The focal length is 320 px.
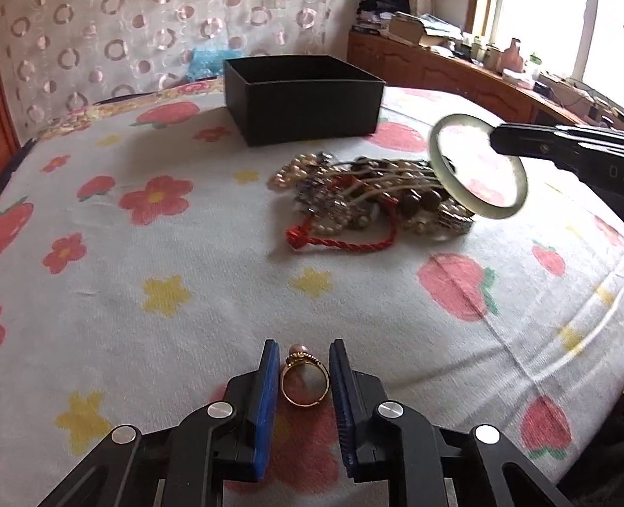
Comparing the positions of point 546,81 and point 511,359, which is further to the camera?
point 546,81

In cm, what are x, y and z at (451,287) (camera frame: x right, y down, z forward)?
(7.7, 1.8, 16.3)

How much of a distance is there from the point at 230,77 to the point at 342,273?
0.231 meters

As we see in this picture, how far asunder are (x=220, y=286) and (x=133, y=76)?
211.2cm

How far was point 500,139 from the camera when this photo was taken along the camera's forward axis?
0.161 meters

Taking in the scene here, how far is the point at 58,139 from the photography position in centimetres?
28.5

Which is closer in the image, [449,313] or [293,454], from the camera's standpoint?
[293,454]

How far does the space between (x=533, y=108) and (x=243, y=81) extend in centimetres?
135.2

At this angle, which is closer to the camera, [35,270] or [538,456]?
[538,456]

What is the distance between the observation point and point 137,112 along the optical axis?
1.075 feet

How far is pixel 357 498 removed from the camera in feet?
0.289

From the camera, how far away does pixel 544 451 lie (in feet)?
0.314

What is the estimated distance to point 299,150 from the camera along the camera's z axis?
0.257 meters

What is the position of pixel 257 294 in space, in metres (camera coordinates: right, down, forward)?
(-0.026, 0.020, 0.151)

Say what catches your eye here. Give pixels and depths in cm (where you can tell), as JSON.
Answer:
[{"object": "bed sheet", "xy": [202, 291], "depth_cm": 14.8}, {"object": "gold ring", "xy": [304, 380]}, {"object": "pale green bangle", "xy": [479, 167]}, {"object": "open black box", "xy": [303, 97], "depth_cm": 23.8}]

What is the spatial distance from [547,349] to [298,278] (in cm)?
14.7

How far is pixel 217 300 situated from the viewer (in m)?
0.146

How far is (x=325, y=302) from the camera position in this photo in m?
0.150
